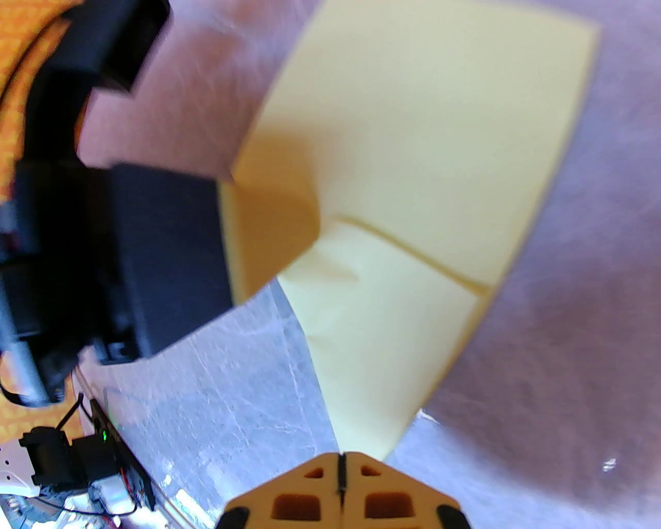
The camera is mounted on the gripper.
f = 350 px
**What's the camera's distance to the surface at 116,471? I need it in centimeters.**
31.7 cm

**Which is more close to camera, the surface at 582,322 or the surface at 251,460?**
the surface at 582,322

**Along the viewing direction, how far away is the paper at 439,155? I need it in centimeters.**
10.0 cm

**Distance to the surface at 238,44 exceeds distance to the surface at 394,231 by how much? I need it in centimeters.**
4.5 cm

